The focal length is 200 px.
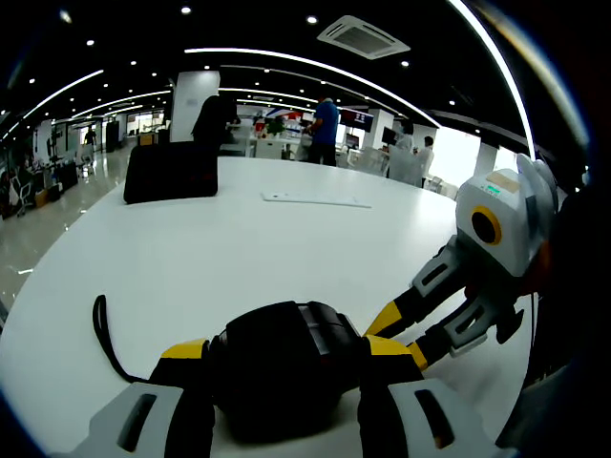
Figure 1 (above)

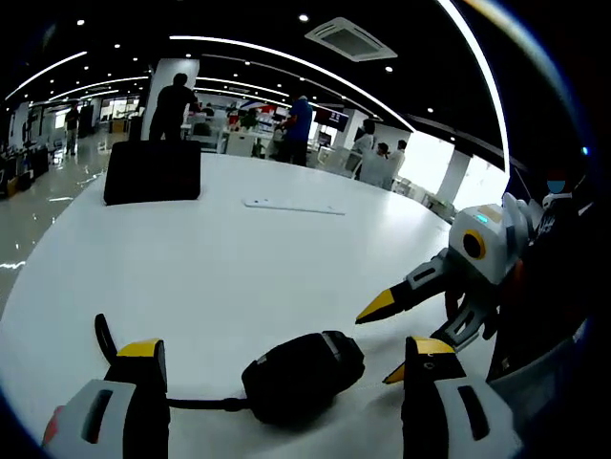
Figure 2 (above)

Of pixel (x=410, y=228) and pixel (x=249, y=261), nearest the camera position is pixel (x=249, y=261).
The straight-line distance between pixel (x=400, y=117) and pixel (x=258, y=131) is 153.8 inches.
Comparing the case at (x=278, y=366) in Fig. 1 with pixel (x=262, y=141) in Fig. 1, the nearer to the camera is the case at (x=278, y=366) in Fig. 1.
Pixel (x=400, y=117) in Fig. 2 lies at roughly 163.3 inches from the camera.
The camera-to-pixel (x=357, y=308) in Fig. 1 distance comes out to 8.1 inches.
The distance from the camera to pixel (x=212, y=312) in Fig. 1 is 6.8 inches.
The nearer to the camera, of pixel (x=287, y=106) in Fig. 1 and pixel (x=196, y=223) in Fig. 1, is pixel (x=196, y=223) in Fig. 1.
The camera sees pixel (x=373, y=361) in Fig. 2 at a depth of 7.6 inches.
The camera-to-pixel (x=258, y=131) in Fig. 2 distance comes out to 118.3 inches.
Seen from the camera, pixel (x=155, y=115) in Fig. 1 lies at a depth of 155.0 inches.
